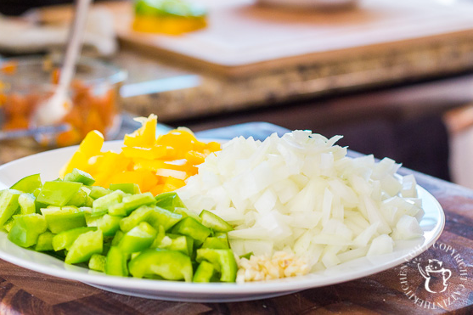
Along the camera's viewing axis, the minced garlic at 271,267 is 60.4 cm out.
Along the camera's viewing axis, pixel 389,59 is 135.1 cm out.
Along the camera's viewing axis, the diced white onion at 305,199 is 63.4 cm out.
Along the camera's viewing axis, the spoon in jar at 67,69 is 104.3 cm out.
